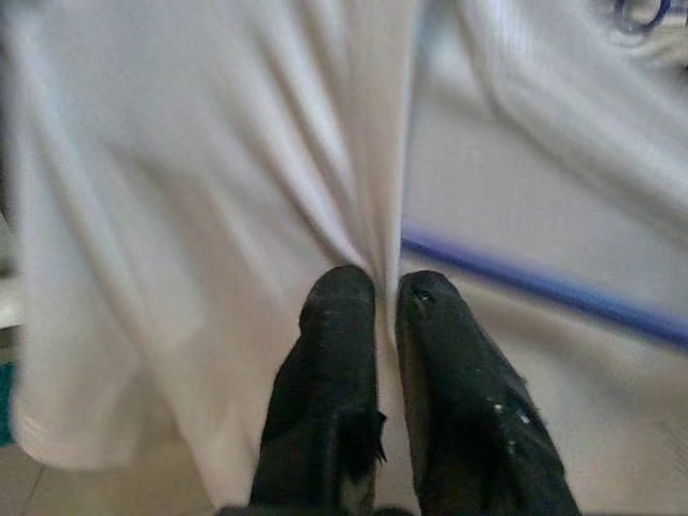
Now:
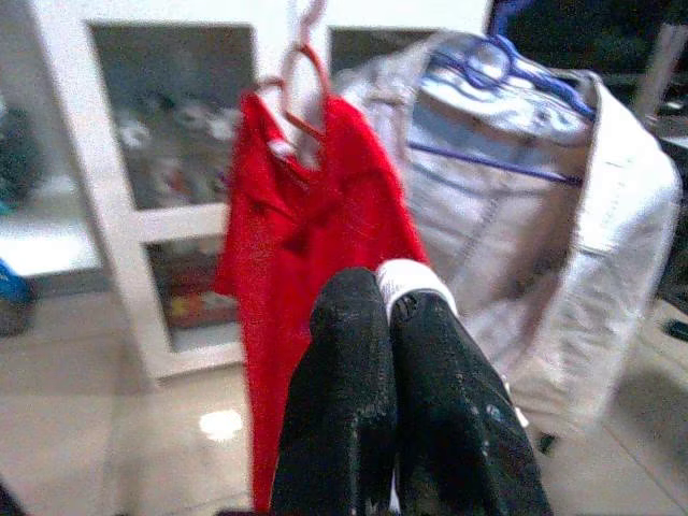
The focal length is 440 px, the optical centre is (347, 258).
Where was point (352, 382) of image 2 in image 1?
on the gripper
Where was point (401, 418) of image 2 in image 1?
on the gripper
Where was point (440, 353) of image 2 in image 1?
on the gripper
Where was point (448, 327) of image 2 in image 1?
on the gripper
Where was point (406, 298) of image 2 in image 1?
on the gripper
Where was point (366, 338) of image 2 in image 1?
on the gripper
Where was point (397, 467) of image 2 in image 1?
on the gripper
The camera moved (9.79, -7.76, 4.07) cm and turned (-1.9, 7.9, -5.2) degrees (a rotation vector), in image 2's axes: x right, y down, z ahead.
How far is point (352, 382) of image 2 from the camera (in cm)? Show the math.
Match in image 1: it moves with the camera, so can't triangulate
Depth: about 6.1 cm
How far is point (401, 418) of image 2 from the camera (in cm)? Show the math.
Match in image 1: it moves with the camera, so can't triangulate
Depth: about 6.5 cm
